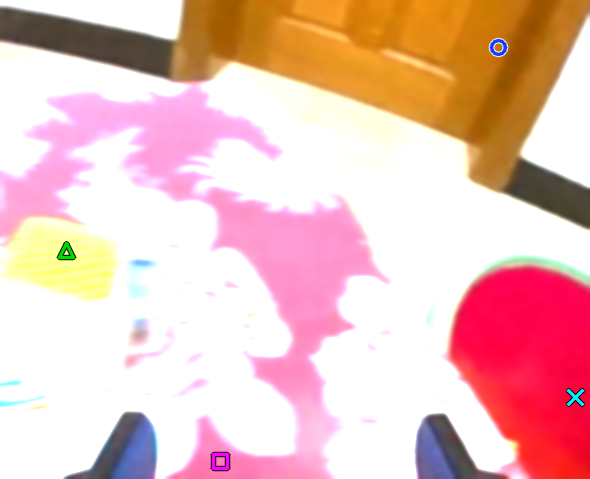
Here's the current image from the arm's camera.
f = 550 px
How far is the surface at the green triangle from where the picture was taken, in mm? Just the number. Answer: 253
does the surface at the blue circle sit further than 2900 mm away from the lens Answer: no
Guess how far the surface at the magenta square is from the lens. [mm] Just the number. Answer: 215
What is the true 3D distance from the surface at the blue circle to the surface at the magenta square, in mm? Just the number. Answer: 1492
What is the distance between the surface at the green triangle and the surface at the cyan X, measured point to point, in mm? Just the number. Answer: 438
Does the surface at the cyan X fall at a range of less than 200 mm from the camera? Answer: no
